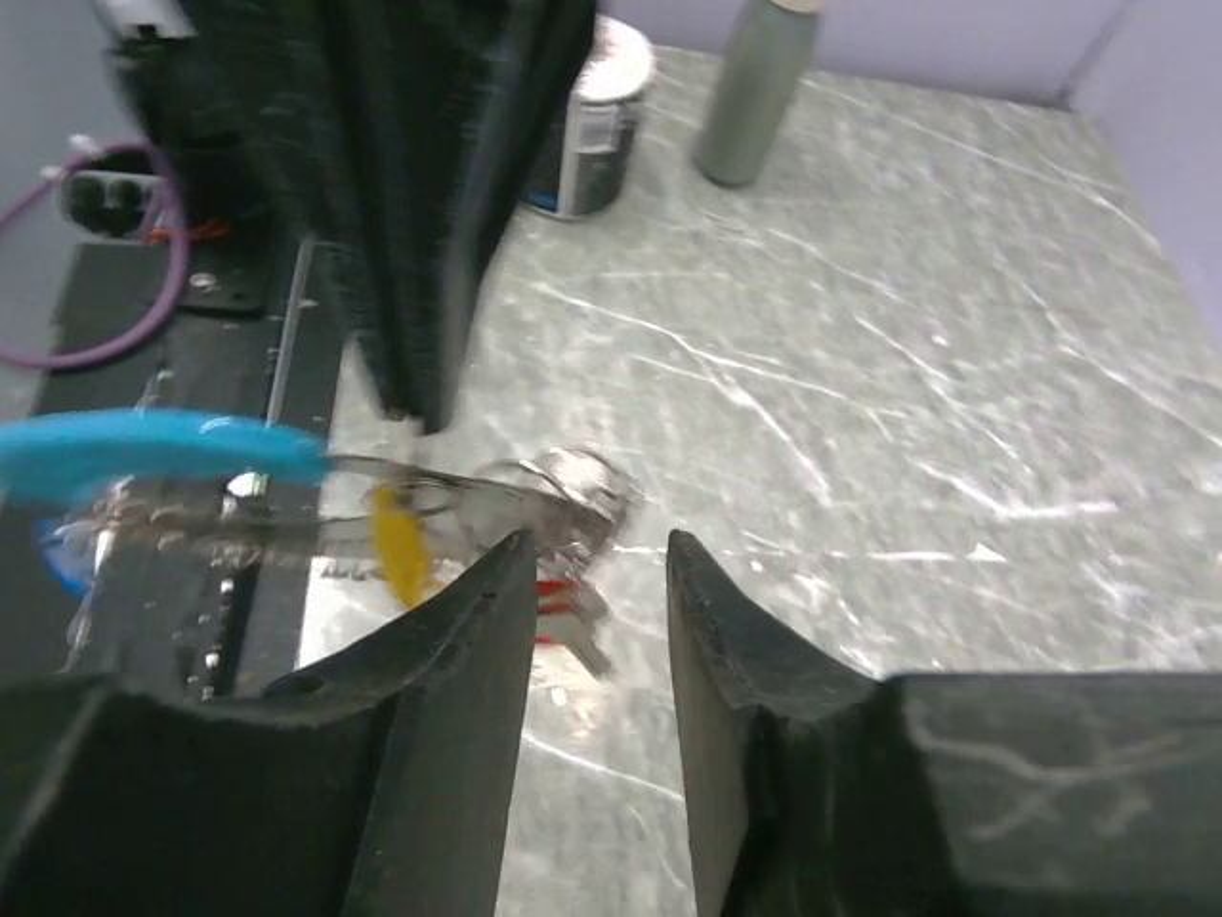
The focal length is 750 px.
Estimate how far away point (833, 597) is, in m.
0.457
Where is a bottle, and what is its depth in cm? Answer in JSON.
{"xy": [770, 56], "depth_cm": 52.6}
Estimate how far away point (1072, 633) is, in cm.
47.7
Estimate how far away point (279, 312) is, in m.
0.480
